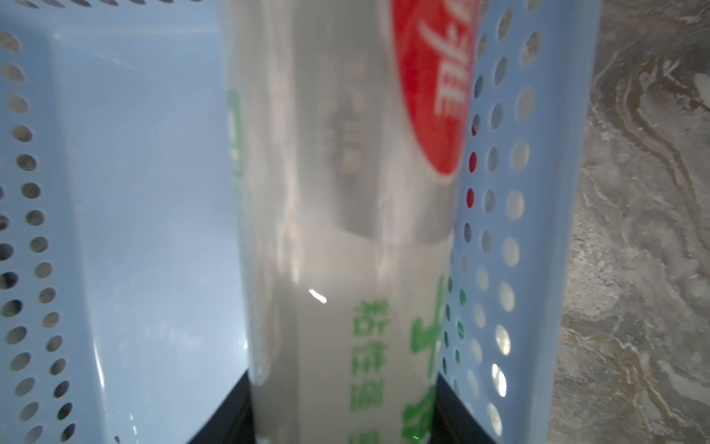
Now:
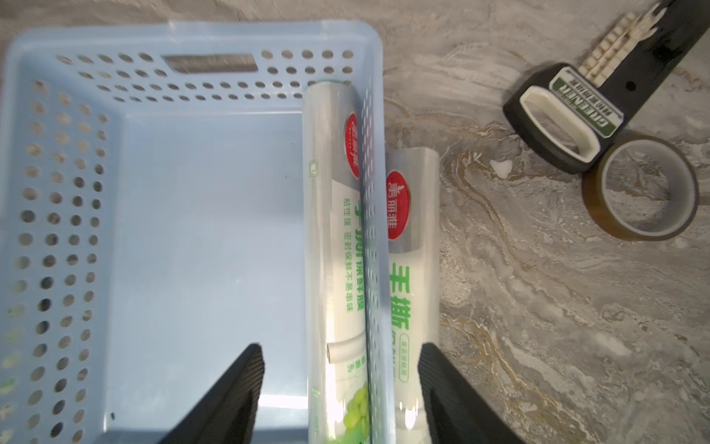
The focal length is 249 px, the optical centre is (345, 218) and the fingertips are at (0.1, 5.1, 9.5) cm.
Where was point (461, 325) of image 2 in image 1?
[595, 344]
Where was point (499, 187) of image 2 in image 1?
[702, 126]
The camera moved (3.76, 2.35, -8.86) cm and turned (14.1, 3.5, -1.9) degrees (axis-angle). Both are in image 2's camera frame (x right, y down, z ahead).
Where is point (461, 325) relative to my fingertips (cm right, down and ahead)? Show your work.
In image 1: (595, 344)
Lens distortion: small
With the camera's turn undone = (595, 344) rotated by (-14.1, -3.5, 1.9) degrees = (600, 432)
Disparity in x = 600 − 461 = 139 px
Pixels from centre = 600 − 345 = 255 px
Depth = (focal length × move right − pixels from centre × move ahead) ÷ disparity = (249 × 3.76 − 255 × (-8.86)) ÷ 139 = (936.24 − (-2259.3)) ÷ 139 = 3195.54 ÷ 139 = 23.0 cm
Right of the camera ≈ 10.7 cm
Down from the camera ≈ 9.2 cm
Offset = (right, down, depth) − fingertips = (10.7, 9.2, 23.0) − (0.1, 5.1, 9.5) = (10.6, 4.1, 13.5) cm
Between the fingers? no
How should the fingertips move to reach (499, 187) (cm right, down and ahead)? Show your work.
In image 1: (702, 126)
Lens distortion: small
With the camera's turn undone = (702, 126) rotated by (-14.1, -3.5, 1.9) degrees = (646, 205)
Disparity in x = 646 − 499 = 147 px
Pixels from centre = 646 − 345 = 301 px
Depth = (focal length × move right − pixels from centre × move ahead) ÷ disparity = (249 × 3.76 − 301 × (-8.86)) ÷ 147 = (936.24 − (-2666.86)) ÷ 147 = 3603.1 ÷ 147 = 24.5 cm
Right of the camera ≈ 15.2 cm
Down from the camera ≈ -2.8 cm
Offset = (right, down, depth) − fingertips = (15.2, -2.8, 24.5) − (0.1, 5.1, 9.5) = (15.1, -7.9, 15.0) cm
Between the fingers? no
